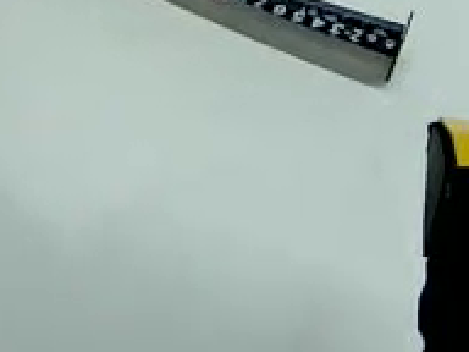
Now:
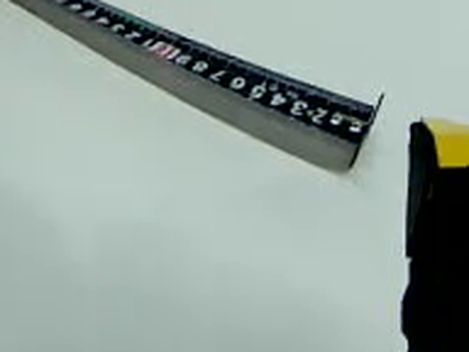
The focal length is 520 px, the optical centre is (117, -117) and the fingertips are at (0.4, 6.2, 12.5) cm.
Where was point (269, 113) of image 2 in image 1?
[308, 34]
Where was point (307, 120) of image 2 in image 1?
[346, 38]
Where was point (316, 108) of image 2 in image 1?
[352, 29]
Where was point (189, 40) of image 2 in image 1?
out of view
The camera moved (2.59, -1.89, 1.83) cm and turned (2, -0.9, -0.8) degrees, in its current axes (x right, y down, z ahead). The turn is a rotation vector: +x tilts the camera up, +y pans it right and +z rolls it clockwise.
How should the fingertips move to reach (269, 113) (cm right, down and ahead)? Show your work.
Same point in image 1: (308, 34)
Lens distortion: too large to triangulate
Depth by eye ≈ 19.2 cm
Right of the camera ≈ 6.3 cm
Down from the camera ≈ 9.5 cm
From the fingertips = (right, down, depth) − fingertips = (6.3, 9.5, 19.2) − (0.4, 6.2, 12.5) = (5.9, 3.3, 6.7) cm
Between the fingers? no
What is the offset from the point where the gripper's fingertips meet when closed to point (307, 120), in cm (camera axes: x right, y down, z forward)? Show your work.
Same point in image 1: (346, 38)
Lens distortion: too large to triangulate
Depth by eye ≈ 18.4 cm
Right of the camera ≈ 7.7 cm
Down from the camera ≈ 9.6 cm
From the fingertips = (right, down, depth) − fingertips = (7.7, 9.6, 18.4) − (0.4, 6.2, 12.5) = (7.3, 3.4, 5.9) cm
Between the fingers? no
